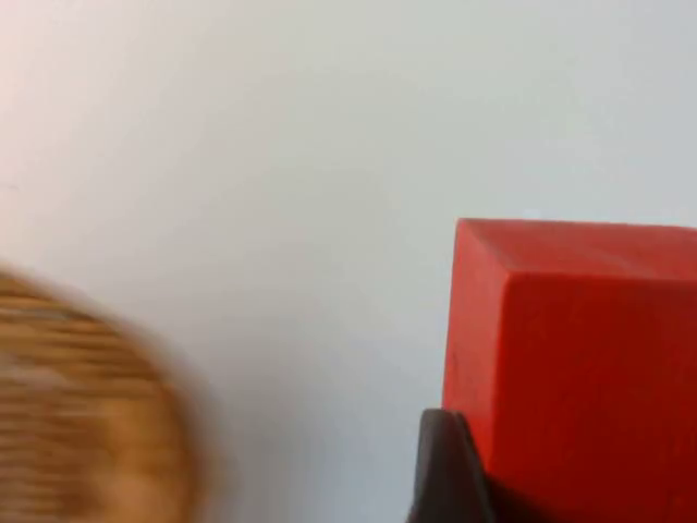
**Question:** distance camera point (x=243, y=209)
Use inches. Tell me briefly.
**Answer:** Looking through the camera, point (x=243, y=209) is about 12.9 in away.

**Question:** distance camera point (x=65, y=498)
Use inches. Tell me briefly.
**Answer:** Looking through the camera, point (x=65, y=498) is about 11.7 in away.

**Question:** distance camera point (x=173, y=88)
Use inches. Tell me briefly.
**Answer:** Looking through the camera, point (x=173, y=88) is about 12.8 in away.

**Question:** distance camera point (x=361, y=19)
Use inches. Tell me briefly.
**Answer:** Looking through the camera, point (x=361, y=19) is about 13.4 in away.

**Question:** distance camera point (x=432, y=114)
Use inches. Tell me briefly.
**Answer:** Looking through the camera, point (x=432, y=114) is about 13.6 in away.

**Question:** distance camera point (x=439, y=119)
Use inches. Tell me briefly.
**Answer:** Looking through the camera, point (x=439, y=119) is about 13.6 in away.

